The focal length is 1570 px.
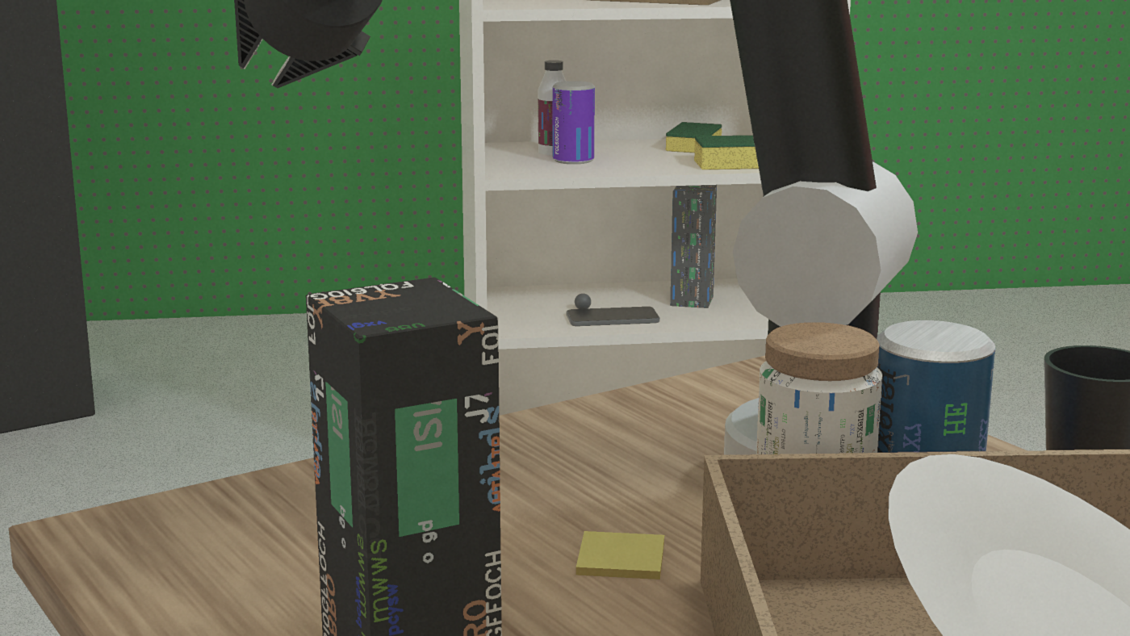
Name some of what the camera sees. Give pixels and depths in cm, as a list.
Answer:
- tile (621, 555): 88.8 cm

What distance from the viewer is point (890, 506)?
660 millimetres

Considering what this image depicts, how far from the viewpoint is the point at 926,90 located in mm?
3490

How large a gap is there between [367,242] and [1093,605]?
9.253 ft

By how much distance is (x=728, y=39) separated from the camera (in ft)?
8.64

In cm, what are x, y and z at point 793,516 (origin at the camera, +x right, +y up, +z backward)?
(12.4, -10.8, -85.3)

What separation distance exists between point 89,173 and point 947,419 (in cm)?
274.6

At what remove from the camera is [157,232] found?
132.55 inches

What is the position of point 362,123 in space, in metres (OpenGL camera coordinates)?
(-0.433, 0.414, -3.353)

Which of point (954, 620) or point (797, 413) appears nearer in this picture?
point (954, 620)

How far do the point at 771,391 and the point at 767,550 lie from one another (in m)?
0.09

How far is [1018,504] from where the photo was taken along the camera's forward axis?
73.6 centimetres

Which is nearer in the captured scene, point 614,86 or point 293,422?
point 614,86

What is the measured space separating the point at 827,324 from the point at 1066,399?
154mm

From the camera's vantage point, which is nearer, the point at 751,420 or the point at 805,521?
the point at 805,521

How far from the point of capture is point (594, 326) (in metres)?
2.50

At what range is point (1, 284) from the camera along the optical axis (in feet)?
8.87

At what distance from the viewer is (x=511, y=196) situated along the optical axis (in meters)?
2.67
